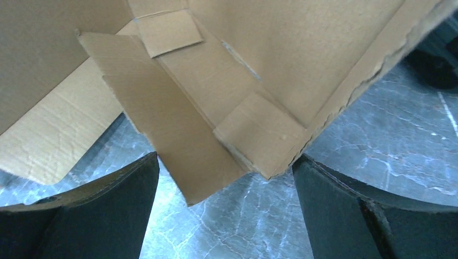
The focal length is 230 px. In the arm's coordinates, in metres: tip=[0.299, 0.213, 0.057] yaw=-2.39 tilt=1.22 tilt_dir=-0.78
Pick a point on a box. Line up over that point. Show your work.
Box: at (236, 74)
Going straight down, the gripper lands at: (229, 162)
Offset right in the image ~ 0.006 m
Offset up in the image ~ 0.079 m
Image right, in the arm's axes = (cos(yaw), sin(yaw)) = (cos(-2.39), sin(-2.39)) = (-0.731, -0.683)
Image up, in the arm's axes = (-sin(yaw), cos(yaw)) = (0.683, -0.731)
Move = offset right * image right + offset up * image up = 0.006 * (-0.731, -0.683) + 0.079 * (0.683, -0.731) = (0.050, -0.062) m
Target = tip + move = (0.299, 0.213) + (0.050, -0.062) = (0.349, 0.151) m
Length of the move = sqrt(0.050**2 + (-0.062)**2) = 0.080 m
Already lined up (within 0.02 m)? 0.080 >= 0.02, so no
